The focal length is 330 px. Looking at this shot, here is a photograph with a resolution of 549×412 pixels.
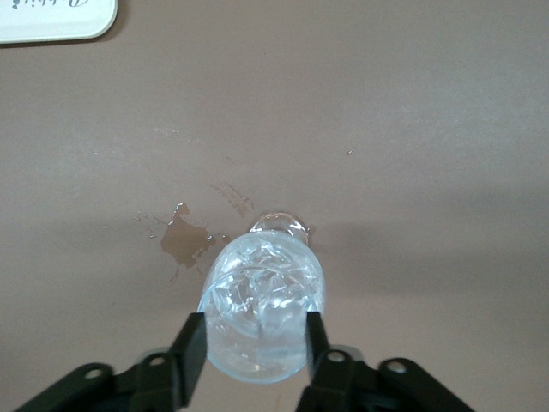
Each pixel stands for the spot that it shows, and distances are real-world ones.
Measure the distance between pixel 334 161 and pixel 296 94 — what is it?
0.080 m

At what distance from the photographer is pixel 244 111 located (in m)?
0.349

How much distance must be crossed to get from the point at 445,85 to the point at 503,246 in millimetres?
179

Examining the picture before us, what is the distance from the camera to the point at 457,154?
0.340 meters

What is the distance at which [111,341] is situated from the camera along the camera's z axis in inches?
15.27

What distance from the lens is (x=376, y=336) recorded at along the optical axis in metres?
0.367

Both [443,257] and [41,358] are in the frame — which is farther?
[41,358]

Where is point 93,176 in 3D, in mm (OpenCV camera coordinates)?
(-203, -34, 367)

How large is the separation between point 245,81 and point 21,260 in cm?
33.1

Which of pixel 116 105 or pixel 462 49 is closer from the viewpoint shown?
pixel 462 49

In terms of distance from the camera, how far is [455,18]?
1.069ft

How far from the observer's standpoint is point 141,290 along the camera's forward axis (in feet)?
1.241

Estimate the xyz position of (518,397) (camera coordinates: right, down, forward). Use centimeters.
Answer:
(26.7, 21.0, 36.4)

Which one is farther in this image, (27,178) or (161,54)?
(27,178)

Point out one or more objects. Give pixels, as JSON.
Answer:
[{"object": "stemmed glass", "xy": [259, 310]}]

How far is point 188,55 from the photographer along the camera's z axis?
1.134 ft

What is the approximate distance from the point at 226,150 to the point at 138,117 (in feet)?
0.337

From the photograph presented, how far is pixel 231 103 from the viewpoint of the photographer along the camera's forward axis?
349 mm
